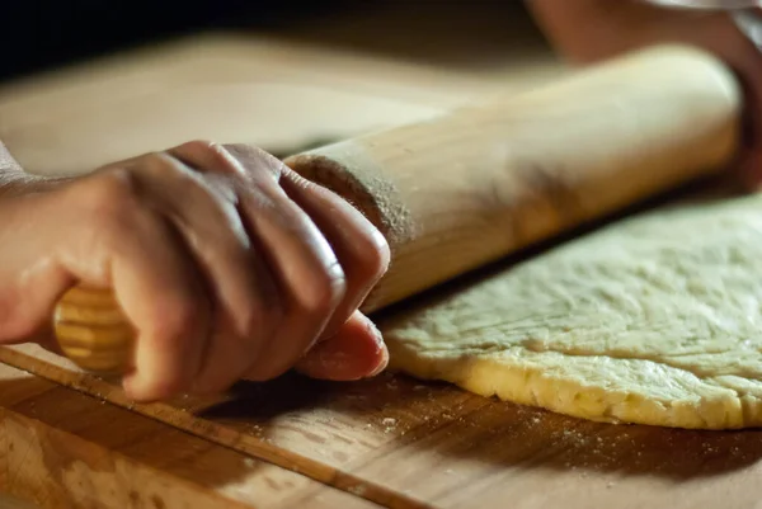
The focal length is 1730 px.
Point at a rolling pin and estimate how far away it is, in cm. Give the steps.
Pixel: (495, 178)
Endpoints: (59, 335), (739, 86)
Span in pixels = √((739 - 59)² + (335 - 86)²) = 724 px
Physical span ≈ 30.0 cm
Depth = focal length × physical span / span in pixels = 1730 × 30.0 / 724 = 71.7 cm
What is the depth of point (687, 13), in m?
0.91
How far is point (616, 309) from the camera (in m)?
0.65
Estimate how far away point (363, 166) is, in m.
0.65
